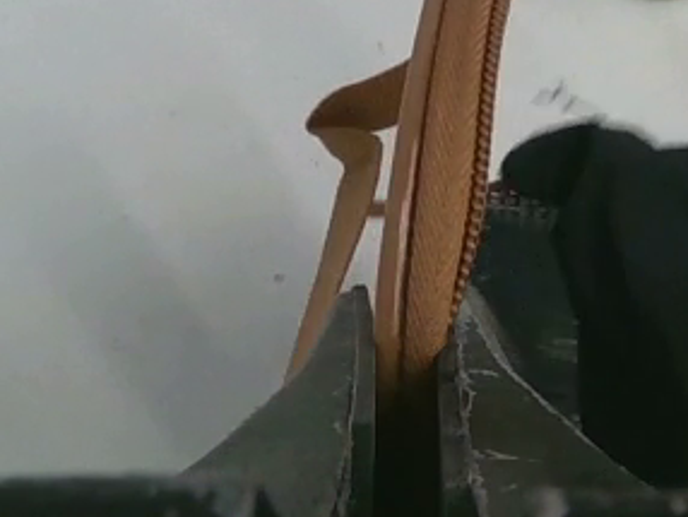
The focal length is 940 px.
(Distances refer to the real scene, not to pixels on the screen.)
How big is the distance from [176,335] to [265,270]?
0.152 feet

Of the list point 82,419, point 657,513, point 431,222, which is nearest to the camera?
point 657,513

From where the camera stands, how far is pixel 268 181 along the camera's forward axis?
1.373 ft

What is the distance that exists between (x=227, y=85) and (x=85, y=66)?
62 mm

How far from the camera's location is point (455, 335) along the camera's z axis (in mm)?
121

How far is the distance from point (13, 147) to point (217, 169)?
0.083 metres

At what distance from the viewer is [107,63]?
419 millimetres

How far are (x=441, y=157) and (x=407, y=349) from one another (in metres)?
0.025

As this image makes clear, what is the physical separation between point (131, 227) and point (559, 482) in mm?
335

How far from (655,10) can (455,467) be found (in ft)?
1.612

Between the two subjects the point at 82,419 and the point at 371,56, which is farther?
the point at 371,56

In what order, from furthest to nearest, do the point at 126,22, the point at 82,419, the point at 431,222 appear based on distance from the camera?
the point at 126,22, the point at 82,419, the point at 431,222

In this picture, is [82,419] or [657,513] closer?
[657,513]

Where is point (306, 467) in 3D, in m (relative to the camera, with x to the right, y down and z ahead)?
(-0.003, 0.018, 0.083)

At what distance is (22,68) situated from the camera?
1.339ft

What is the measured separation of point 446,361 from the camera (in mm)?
114

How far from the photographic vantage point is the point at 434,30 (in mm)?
129

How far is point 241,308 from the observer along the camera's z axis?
1.293ft

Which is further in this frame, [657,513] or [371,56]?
[371,56]

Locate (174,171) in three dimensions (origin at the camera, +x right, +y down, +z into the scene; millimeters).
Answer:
(-72, -38, 409)

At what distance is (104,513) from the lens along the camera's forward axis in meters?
0.036

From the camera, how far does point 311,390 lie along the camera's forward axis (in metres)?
0.104

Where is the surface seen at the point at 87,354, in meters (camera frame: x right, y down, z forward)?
(-0.098, 0.036, 0.373)
